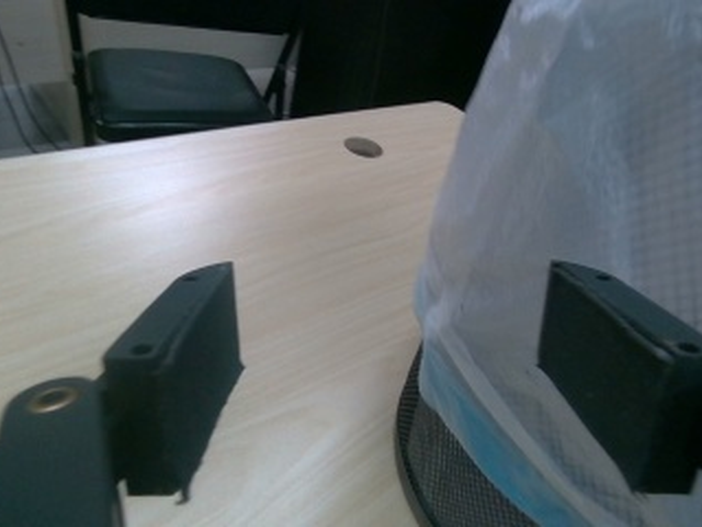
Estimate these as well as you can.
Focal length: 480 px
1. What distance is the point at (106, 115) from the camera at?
That's 96.3 cm.
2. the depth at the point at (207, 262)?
Close to 37.8 cm.
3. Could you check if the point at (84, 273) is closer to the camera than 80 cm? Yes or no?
Yes
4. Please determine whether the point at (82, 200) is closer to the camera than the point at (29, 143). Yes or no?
Yes
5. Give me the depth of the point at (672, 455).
Around 6.7 cm.
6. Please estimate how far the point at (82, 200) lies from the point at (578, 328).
About 41.8 cm apart.
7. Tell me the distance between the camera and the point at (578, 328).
Estimated at 8.4 cm.
